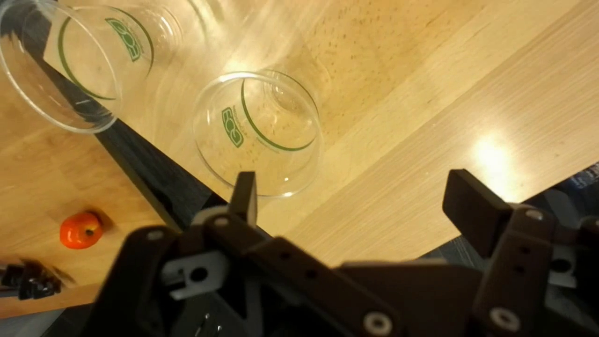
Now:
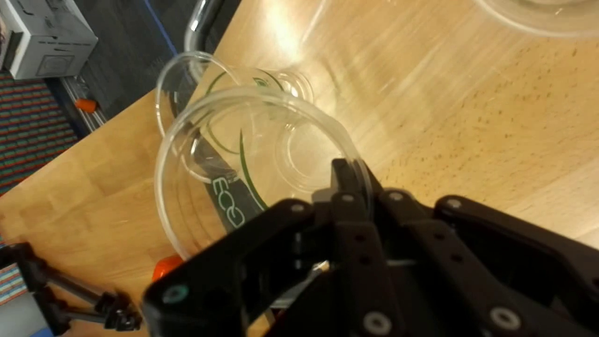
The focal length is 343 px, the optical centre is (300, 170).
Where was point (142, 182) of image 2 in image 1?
[19, 141]
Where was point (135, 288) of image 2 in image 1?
[45, 253]
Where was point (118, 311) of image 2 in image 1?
[30, 280]
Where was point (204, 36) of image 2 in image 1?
out of view
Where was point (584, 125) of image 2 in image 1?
[405, 42]
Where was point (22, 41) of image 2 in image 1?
out of view
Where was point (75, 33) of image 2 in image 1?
out of view
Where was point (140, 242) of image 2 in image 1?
[36, 206]
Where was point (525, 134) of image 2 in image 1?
[365, 54]
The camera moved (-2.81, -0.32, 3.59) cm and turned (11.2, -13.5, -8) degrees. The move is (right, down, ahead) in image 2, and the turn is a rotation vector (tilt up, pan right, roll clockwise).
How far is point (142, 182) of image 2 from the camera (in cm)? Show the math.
Same point in image 1: (19, 141)
Lens distortion: small
Corrected for the turn = (19, 141) rotated by (-11.2, 13.5, 8) degrees = (136, 180)
Shift in x = 136 - 142 = -6 px, too small to triangulate
Estimated depth ≈ 76.2 cm
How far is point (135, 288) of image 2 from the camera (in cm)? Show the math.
Same point in image 1: (45, 253)
Lens distortion: small
Corrected for the turn = (45, 253) rotated by (-11.2, 13.5, 8) degrees = (132, 282)
Shift in y = 282 - 288 = -6 px, too small to triangulate
Estimated depth ≈ 94.0 cm
